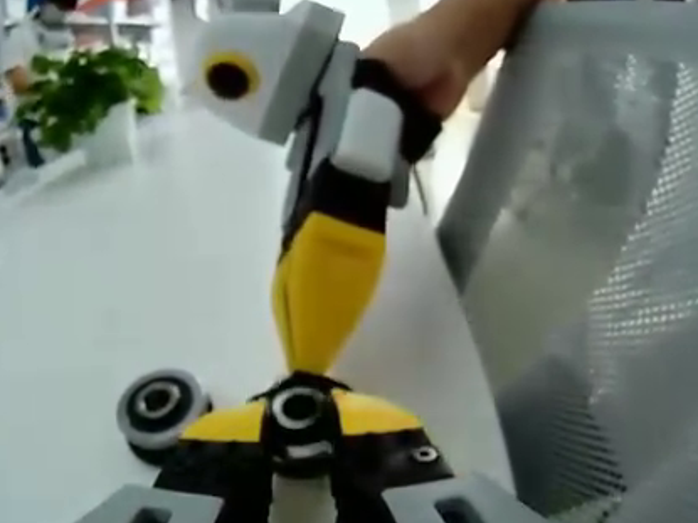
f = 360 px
Question: More than 790 centimeters between the camera and the surface at (174, 66)?
Answer: No.

Question: How far is the surface at (254, 385) from me, looking through this camera? (Unit: centimetres) Digits only.
Answer: 15.7

Question: I need the actual distance from the surface at (286, 503) to the surface at (515, 333), not the on-screen one. (Unit: centimetres) Digits only.
Answer: 15.4

Question: Depth ordering question: the surface at (286, 503) in front of the surface at (515, 333) relative to the camera?
Answer: Yes.

Question: What's the 3D distance the surface at (162, 17) to the surface at (491, 184)? (Unit: centimetres) Digits only.
Answer: 495.6

Question: Which is at less depth: the surface at (491, 184) or the surface at (162, 17)?
Answer: surface at (491, 184)

Question: Could you work out the distance between the surface at (174, 66) and the surface at (522, 113)? (Unit: centimetres) Digits only.
Answer: 494.9

Question: Find the distance between the surface at (522, 113) and the camera. (Unit: centimetres) Digits only.
Answer: 20.9

